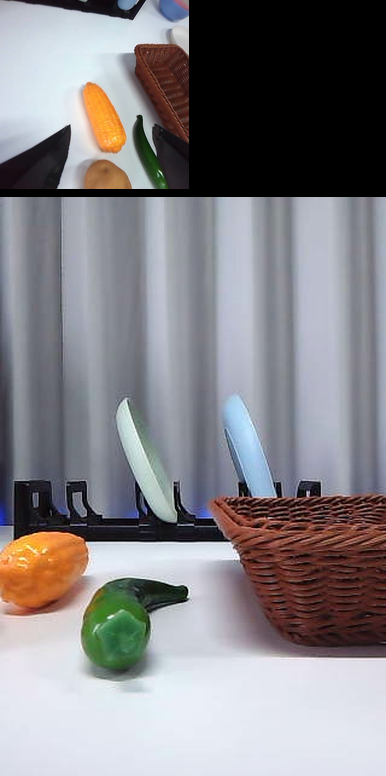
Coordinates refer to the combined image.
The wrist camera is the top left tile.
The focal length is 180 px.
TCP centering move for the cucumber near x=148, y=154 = 0.064 meters to the right, 0.135 meters down
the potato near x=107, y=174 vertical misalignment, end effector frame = 0.104 meters down
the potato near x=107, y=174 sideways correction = 0.006 meters to the left
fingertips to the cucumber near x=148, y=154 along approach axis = 0.141 meters
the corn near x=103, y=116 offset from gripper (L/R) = 0.014 meters to the left
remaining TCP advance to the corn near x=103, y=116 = 0.134 meters
